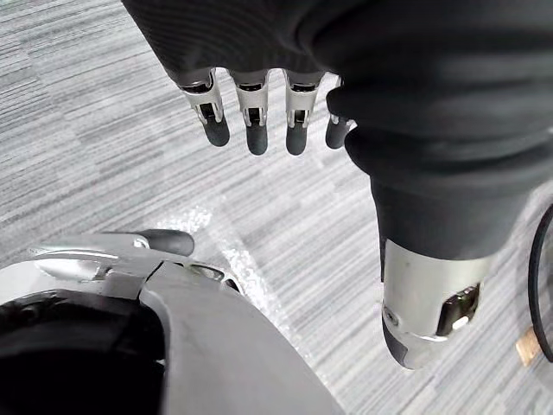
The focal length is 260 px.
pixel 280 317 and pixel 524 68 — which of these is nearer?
pixel 524 68

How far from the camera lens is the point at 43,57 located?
46.2 cm

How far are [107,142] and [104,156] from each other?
0.087ft

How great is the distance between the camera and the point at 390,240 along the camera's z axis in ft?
0.26

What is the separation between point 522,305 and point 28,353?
129.2cm

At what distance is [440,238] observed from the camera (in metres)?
0.07

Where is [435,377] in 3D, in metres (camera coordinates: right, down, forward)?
(0.454, 0.482, 0.781)

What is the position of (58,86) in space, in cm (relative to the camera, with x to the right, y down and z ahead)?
(-40.6, -23.3, 47.0)

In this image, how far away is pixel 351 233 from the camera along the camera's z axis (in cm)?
67.0

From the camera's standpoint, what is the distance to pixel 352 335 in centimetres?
68.3

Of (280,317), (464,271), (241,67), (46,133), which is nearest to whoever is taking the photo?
(464,271)

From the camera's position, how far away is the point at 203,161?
0.55 metres

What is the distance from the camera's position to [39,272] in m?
0.19

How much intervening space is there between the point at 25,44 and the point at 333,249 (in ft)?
2.39

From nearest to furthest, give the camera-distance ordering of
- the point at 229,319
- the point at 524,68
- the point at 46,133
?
1. the point at 524,68
2. the point at 229,319
3. the point at 46,133

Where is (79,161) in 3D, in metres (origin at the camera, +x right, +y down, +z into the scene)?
(-0.372, -0.099, 0.479)

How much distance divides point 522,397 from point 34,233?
4.967ft

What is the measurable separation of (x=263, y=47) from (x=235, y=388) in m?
0.10

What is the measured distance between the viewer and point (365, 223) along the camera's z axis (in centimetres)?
68.4

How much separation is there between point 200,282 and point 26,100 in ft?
1.83

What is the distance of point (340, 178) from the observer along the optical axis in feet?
2.16

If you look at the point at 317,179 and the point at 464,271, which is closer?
the point at 464,271
